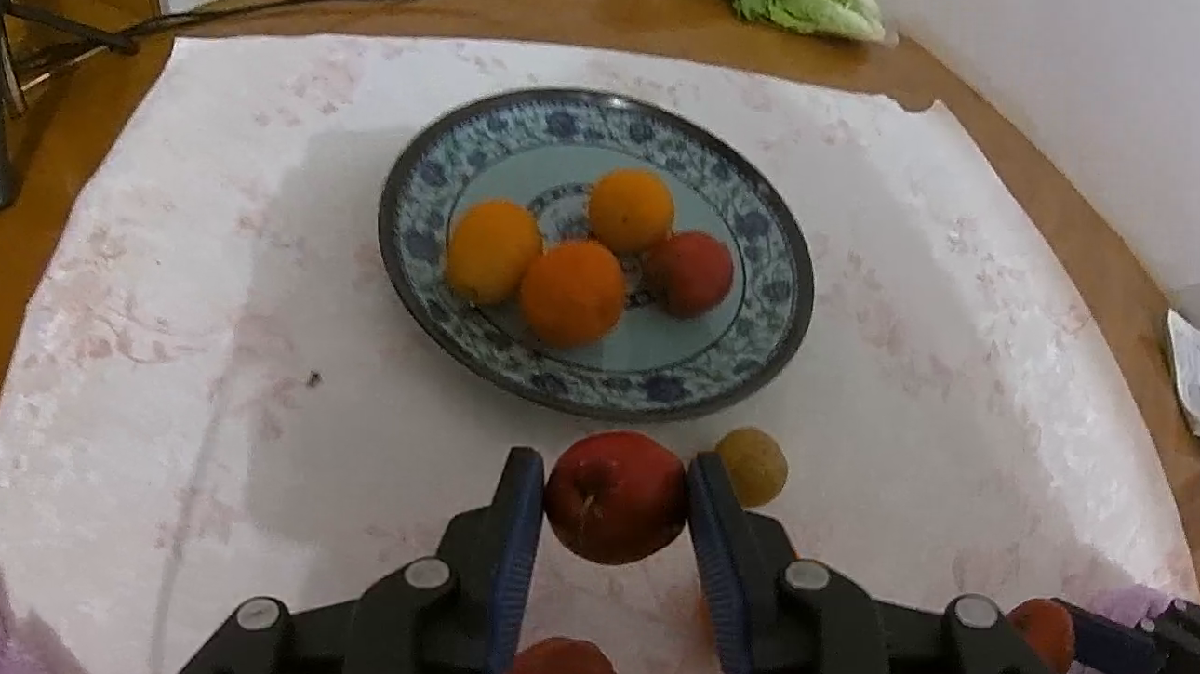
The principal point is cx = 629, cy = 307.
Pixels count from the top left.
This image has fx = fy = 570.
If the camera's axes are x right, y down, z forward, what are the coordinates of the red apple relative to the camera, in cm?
2.8, -1.7, 19.8

